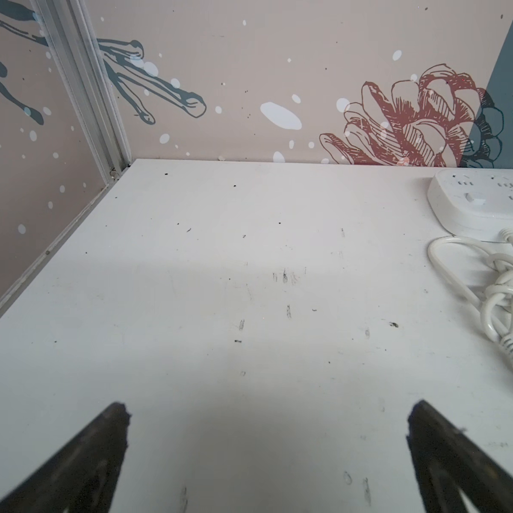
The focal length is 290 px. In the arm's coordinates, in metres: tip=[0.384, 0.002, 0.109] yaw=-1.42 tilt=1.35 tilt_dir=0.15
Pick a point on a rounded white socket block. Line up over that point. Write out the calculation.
Rounded white socket block: at (489, 208)
Going straight down, the gripper lands at: (267, 498)
Error right in the picture: about 0.226 m
Error up in the picture: about 0.202 m
Picture right, in the arm's axes = (cos(yaw), sin(yaw)) = (cos(-1.42), sin(-1.42)) = (0.150, -0.989)
Picture up, in the arm's axes = (-sin(yaw), cos(yaw)) = (0.989, 0.150)
Move = error right * picture right + error up * picture up = 0.226 * (0.150, -0.989) + 0.202 * (0.989, 0.150) = (0.234, -0.193) m
Goal = tip + move = (0.384, 0.002) + (0.234, -0.193) = (0.618, -0.191) m
Length of the move = sqrt(0.234^2 + (-0.193)^2) = 0.303 m
Lined up already (within 0.02 m)? 0.303 >= 0.02, so no
